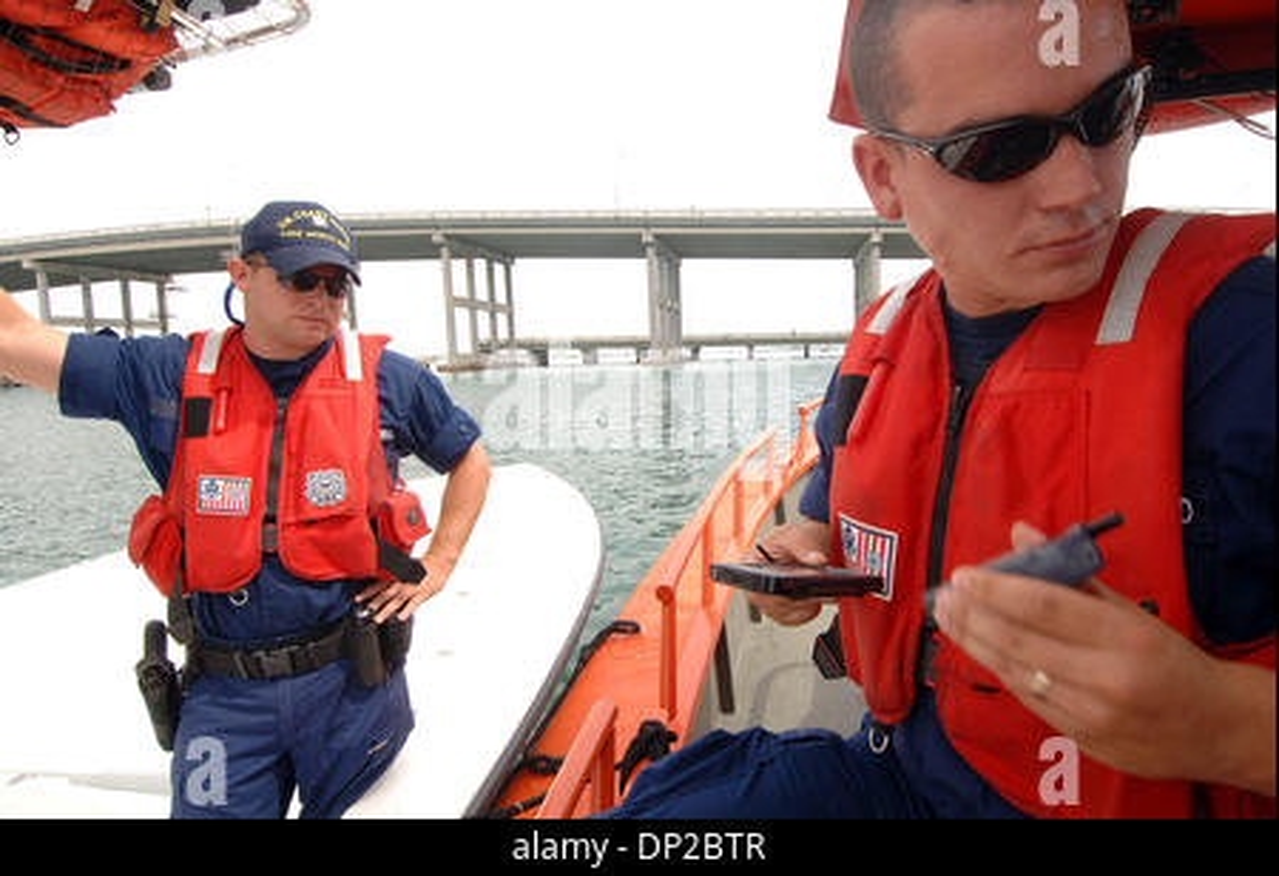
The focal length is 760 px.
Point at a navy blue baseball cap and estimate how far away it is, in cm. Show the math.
Pixel: (299, 237)
Edges: (245, 228), (353, 248)
Size in pixels = sqrt((353 - 245)**2 + (248 - 228)**2) = 110 px
True size ~ 15.4 cm
Depth = focal length * true size / size in pixels = 760 * 15.4 / 110 = 106.4 cm
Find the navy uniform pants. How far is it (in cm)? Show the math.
Pixel: (814, 777)
Edges: (635, 783), (1018, 812)
Size in pixels = sqrt((1018 - 635)**2 + (812 - 783)**2) = 384 px
True size ~ 31.7 cm
Depth = focal length * true size / size in pixels = 760 * 31.7 / 384 = 62.7 cm
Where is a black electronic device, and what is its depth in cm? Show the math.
Pixel: (797, 581)
Edges: (711, 573), (882, 587)
Size in pixels = sqrt((882 - 711)**2 + (587 - 573)**2) = 172 px
True size ~ 13.0 cm
Depth = focal length * true size / size in pixels = 760 * 13.0 / 172 = 57.4 cm
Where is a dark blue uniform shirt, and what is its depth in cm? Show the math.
Pixel: (154, 428)
Edges: (61, 385), (447, 470)
Size in pixels = sqrt((447 - 61)**2 + (470 - 385)**2) = 395 px
True size ~ 54.6 cm
Depth = focal length * true size / size in pixels = 760 * 54.6 / 395 = 105.1 cm
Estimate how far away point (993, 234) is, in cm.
51.8
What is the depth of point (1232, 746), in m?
0.39
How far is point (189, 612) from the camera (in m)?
1.05
